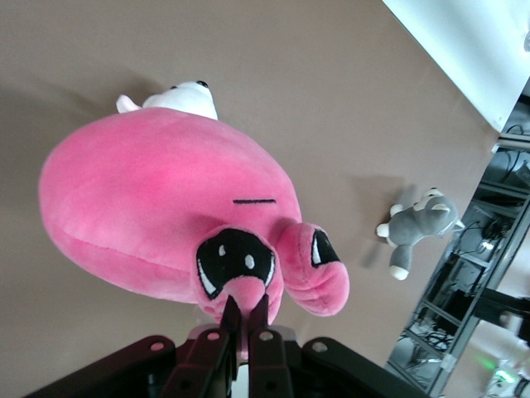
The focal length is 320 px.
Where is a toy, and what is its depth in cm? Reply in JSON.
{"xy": [162, 201], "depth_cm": 19.1}
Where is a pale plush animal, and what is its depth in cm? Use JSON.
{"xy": [190, 97], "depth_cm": 41.4}
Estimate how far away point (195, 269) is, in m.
0.170
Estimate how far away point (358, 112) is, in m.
0.759
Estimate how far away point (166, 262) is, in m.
0.187
